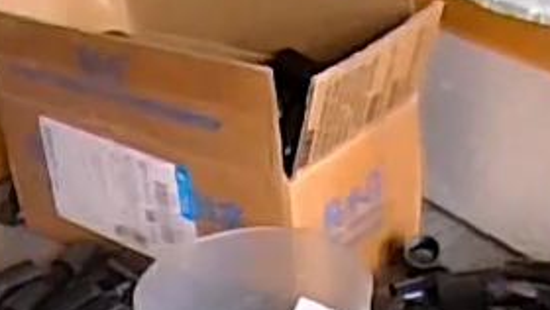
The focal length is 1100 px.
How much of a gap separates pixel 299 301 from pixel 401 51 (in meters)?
0.144

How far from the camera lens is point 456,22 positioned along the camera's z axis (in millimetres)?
656

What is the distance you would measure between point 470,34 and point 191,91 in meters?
0.176

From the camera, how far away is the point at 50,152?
27.22 inches

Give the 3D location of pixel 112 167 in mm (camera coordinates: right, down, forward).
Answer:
(-97, 8, 656)

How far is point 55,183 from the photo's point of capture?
703 mm

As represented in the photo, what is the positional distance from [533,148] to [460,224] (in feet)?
0.304

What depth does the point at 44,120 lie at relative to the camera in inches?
26.84

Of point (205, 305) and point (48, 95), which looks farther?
point (48, 95)

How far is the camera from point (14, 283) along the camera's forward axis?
2.158 ft

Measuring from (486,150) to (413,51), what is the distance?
96 millimetres

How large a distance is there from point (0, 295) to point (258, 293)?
166mm

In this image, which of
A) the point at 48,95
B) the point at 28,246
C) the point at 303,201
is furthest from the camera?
the point at 28,246

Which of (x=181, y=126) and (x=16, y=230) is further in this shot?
(x=16, y=230)

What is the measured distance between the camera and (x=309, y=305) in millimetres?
589

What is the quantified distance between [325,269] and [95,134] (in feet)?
0.542

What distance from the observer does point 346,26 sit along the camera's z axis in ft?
2.163

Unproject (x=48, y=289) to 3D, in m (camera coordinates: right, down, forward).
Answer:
(-0.135, 0.080, 0.650)

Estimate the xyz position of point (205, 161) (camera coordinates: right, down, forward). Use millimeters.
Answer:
(-38, 4, 606)

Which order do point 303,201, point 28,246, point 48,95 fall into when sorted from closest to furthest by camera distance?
1. point 303,201
2. point 48,95
3. point 28,246

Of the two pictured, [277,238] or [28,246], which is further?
[28,246]

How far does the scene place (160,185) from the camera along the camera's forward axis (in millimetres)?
638

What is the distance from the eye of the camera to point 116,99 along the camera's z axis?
24.37 inches
